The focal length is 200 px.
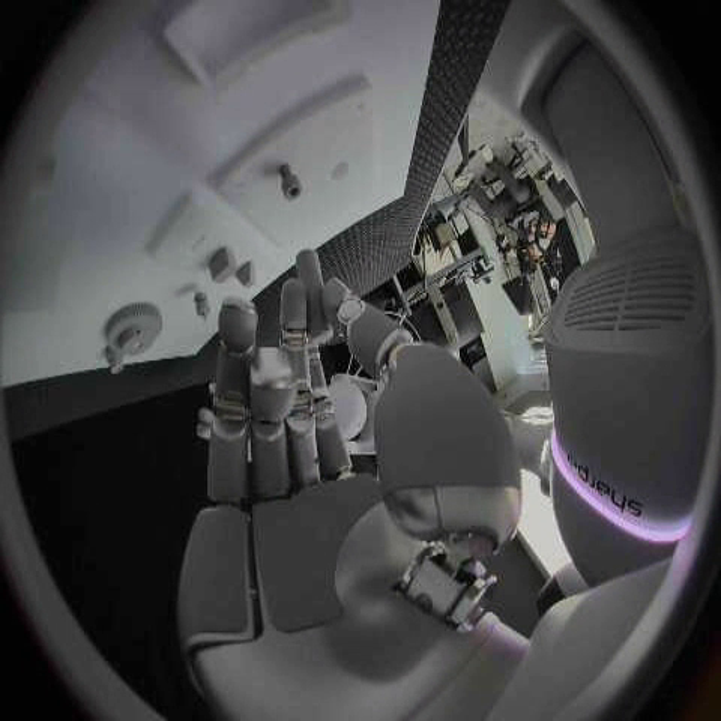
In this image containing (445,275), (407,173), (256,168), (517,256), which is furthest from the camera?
(517,256)

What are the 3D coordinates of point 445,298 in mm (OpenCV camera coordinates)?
(605, -333, 1265)

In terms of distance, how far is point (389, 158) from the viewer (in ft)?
0.525

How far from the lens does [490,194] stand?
6.277 feet

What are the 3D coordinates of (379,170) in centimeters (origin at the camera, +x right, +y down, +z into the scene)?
(2.4, -15.4, 17.1)

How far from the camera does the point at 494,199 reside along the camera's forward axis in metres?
1.701

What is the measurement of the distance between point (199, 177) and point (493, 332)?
4.045 meters

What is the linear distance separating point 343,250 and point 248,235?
0.180m

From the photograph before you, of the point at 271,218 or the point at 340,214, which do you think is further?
the point at 340,214

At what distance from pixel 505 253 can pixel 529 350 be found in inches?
76.47

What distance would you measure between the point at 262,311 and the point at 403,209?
27.4cm

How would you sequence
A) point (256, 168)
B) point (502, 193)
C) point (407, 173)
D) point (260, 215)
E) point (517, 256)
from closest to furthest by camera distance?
point (256, 168), point (260, 215), point (407, 173), point (502, 193), point (517, 256)

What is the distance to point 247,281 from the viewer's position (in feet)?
0.595

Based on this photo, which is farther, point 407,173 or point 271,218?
point 407,173

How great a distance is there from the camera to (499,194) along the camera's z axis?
1.667 m

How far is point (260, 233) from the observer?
0.163 meters

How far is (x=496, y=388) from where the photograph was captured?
348.0cm

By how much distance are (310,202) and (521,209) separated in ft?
9.450

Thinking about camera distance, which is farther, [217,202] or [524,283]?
[524,283]

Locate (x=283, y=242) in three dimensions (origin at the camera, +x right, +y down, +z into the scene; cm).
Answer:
(-7.9, -10.2, 19.9)

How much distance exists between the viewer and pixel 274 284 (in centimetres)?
28.0

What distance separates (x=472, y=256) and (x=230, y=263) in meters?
1.427

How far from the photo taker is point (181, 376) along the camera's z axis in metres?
0.324
